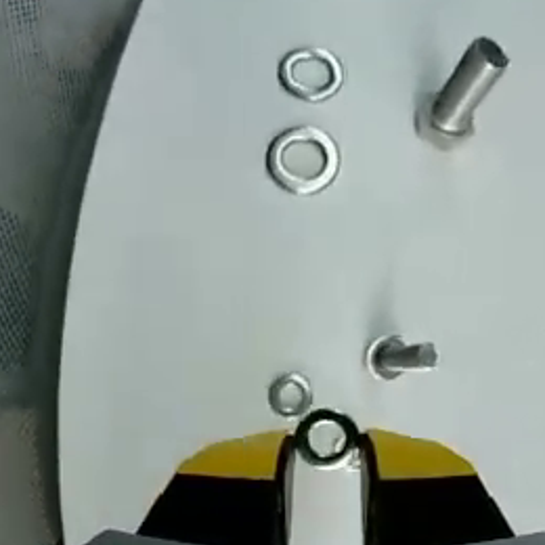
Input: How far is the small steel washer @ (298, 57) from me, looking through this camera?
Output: I'd estimate 238 millimeters.
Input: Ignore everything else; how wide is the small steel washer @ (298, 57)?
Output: 35 millimeters, roughly.
